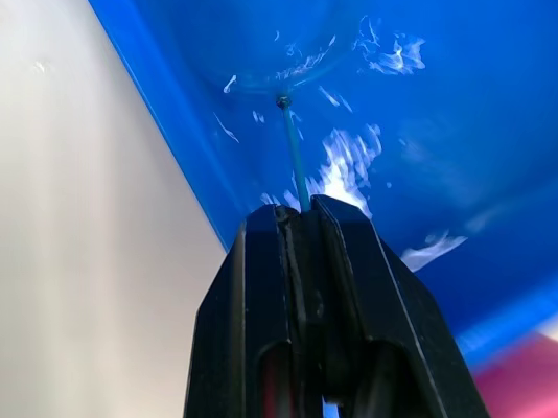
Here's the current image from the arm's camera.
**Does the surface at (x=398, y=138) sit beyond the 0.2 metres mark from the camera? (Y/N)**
N

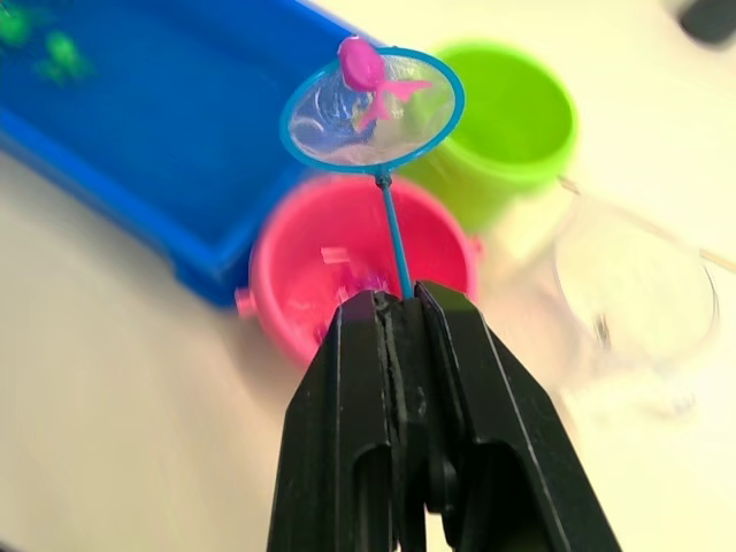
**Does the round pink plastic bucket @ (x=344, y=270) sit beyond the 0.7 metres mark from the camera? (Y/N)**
N

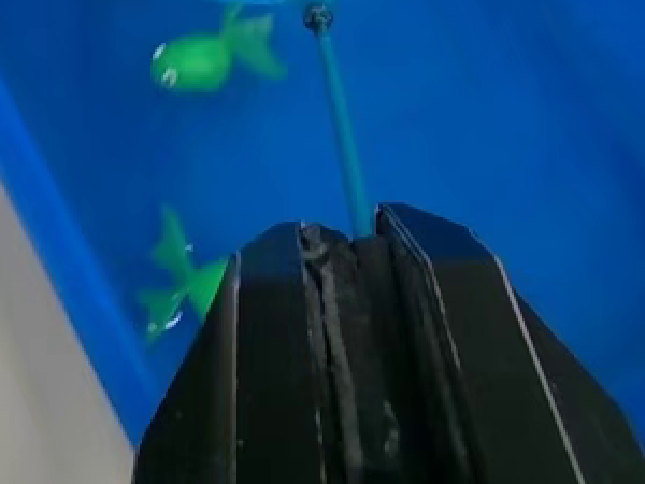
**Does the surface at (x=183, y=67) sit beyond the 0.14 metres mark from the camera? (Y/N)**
Y

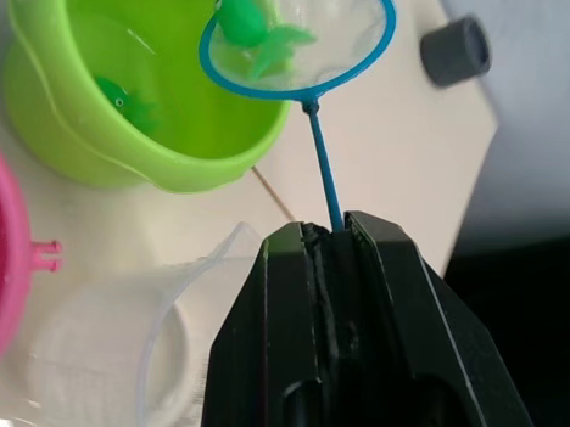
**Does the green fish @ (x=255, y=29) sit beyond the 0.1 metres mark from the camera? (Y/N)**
Y

